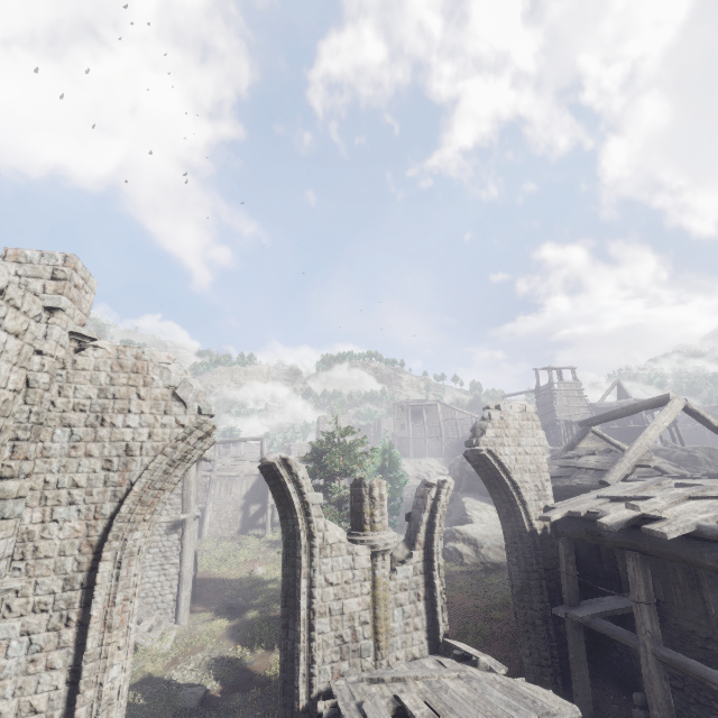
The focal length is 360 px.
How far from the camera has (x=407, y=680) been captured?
6.48 meters

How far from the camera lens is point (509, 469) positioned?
38.2ft

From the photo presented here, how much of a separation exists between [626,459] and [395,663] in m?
10.0

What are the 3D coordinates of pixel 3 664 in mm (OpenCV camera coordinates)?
(-6019, 5183, 6086)

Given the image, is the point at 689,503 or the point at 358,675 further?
the point at 689,503

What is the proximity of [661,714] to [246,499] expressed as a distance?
31.4m

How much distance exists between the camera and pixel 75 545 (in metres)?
6.86

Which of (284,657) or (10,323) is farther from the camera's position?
(284,657)

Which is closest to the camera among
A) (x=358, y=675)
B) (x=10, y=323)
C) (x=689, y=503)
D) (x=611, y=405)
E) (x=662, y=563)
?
(x=10, y=323)

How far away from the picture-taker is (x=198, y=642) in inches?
568

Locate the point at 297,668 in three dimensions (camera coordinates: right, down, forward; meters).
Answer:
(-1.30, 6.55, 7.61)

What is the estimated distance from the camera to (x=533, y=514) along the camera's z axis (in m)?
11.9

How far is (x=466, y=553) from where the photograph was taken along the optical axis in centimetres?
2206

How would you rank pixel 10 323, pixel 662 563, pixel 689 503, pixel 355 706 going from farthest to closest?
pixel 662 563 > pixel 689 503 > pixel 10 323 > pixel 355 706

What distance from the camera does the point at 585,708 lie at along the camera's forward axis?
9367mm

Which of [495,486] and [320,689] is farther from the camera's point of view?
[495,486]

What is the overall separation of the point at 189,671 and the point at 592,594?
45.9 ft

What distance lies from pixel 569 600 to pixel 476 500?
1809cm

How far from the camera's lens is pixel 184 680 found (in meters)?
12.0

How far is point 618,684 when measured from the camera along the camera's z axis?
10.6 metres

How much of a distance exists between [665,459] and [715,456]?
5366 millimetres

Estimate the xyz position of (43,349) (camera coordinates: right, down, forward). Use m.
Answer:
(-6.30, -0.19, 7.16)

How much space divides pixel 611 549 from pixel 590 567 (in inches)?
48.2
